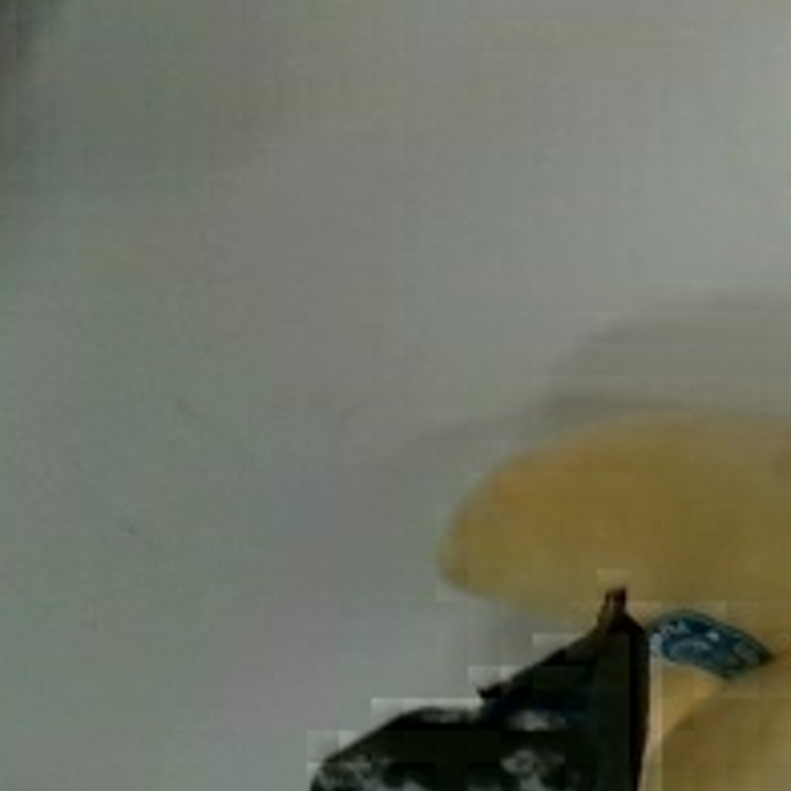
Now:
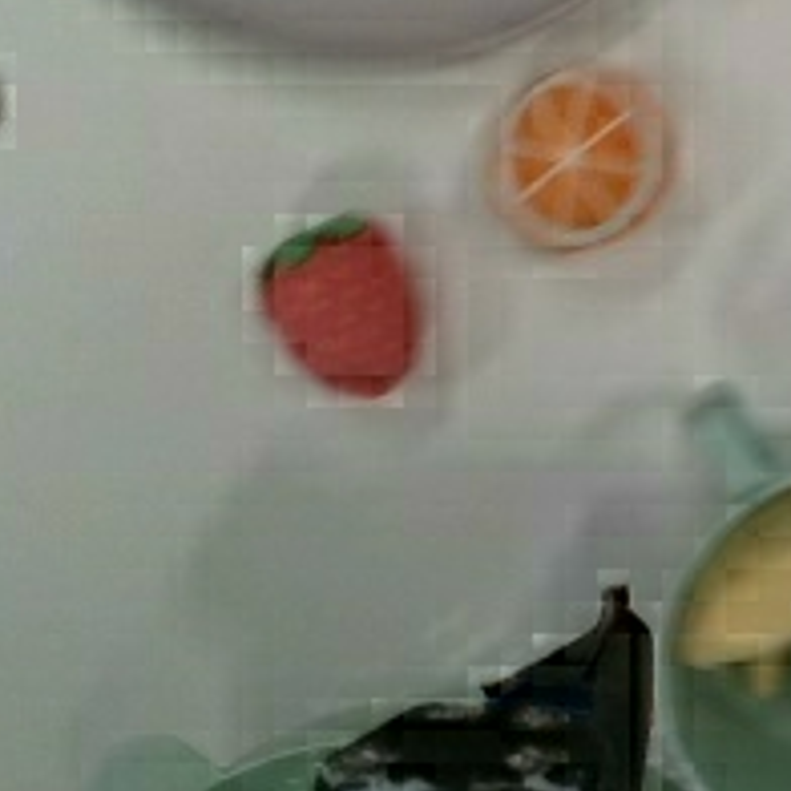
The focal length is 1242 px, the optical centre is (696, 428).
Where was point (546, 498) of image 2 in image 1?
out of view
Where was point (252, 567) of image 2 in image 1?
out of view
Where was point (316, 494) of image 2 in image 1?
out of view
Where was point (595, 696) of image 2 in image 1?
on the gripper
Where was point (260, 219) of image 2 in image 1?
out of view
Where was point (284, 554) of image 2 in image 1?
out of view
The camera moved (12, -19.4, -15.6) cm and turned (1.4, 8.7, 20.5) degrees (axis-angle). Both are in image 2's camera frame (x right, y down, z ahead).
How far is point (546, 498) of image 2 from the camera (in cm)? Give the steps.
Same point in image 1: out of view, so can't triangulate
Depth ≈ 40.3 cm
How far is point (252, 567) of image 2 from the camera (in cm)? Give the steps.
Same point in image 1: out of view, so can't triangulate
Depth ≈ 39.8 cm
